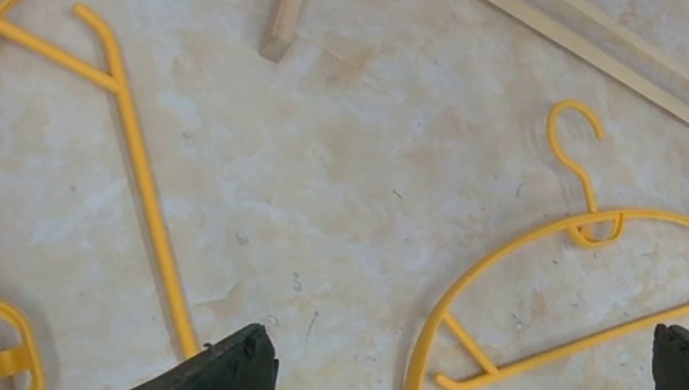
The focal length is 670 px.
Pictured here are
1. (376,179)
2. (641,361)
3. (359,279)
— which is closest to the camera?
(359,279)

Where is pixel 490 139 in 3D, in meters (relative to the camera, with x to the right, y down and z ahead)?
(0.106, -0.040, 0.476)

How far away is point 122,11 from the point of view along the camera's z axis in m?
0.39

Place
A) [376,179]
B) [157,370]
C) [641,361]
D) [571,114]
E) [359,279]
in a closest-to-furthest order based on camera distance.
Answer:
[157,370] → [359,279] → [376,179] → [641,361] → [571,114]

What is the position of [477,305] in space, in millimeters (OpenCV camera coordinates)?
(87, 72, 424)

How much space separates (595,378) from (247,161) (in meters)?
0.28

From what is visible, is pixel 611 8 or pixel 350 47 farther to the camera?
pixel 611 8

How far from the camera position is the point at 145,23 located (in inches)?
15.51

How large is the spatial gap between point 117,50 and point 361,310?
19.0 centimetres

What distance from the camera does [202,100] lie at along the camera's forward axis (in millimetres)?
393

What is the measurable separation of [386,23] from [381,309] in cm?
19.9

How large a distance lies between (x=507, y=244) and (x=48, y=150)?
0.27 m

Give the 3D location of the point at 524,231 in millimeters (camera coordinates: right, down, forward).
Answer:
(129, 26, 462)

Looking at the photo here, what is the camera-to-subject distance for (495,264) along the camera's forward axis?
441mm

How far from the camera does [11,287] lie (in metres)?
0.32

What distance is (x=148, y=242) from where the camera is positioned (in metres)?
0.35

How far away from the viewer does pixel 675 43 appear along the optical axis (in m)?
0.63

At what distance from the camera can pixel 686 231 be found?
21.36 inches

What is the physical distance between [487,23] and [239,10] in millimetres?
195

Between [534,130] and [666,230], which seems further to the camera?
[666,230]

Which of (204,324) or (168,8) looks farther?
(168,8)

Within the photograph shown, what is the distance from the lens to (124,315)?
0.34 m

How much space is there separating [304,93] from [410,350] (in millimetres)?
169
